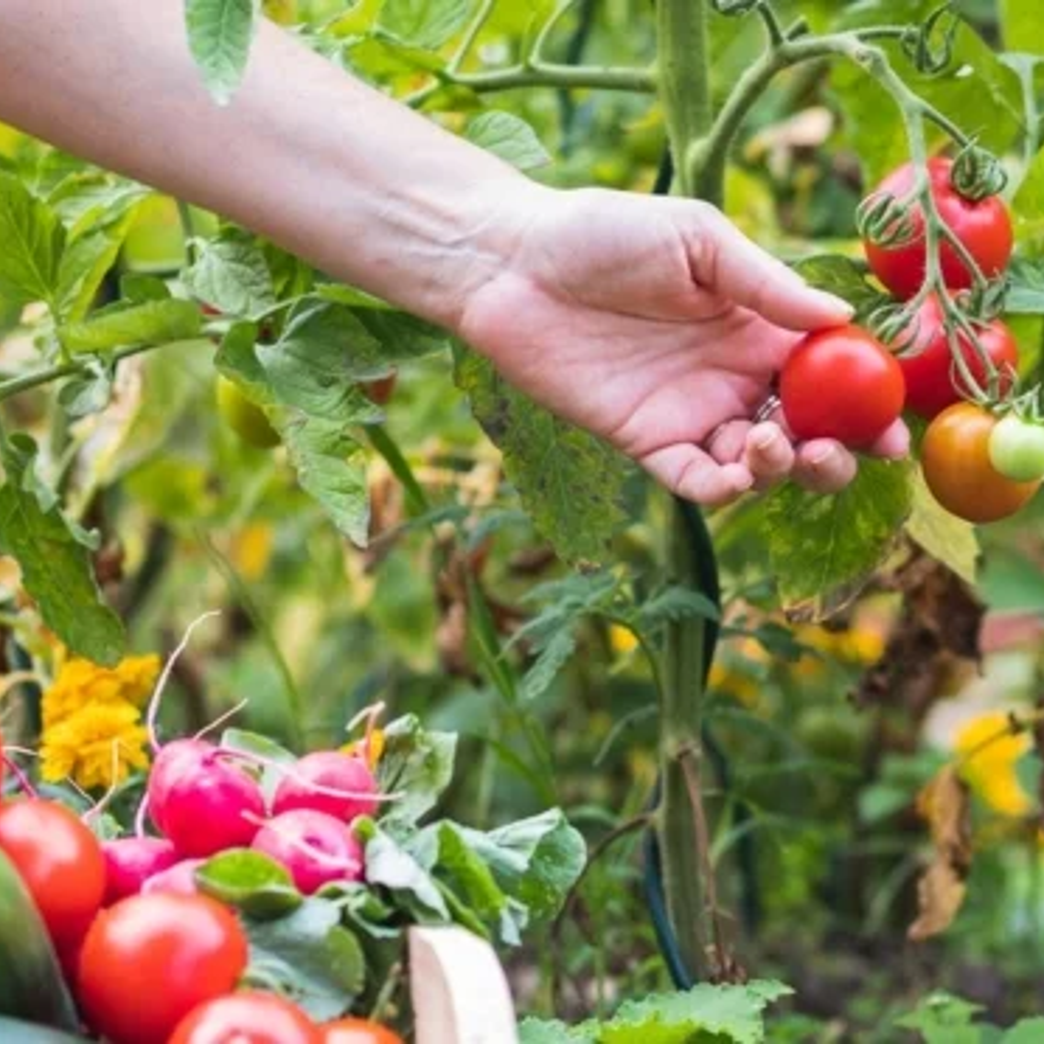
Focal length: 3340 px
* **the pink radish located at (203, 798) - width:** 0.04 meters
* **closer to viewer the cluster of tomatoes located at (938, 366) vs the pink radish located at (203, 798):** the pink radish
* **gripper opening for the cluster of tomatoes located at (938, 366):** 0.10 meters
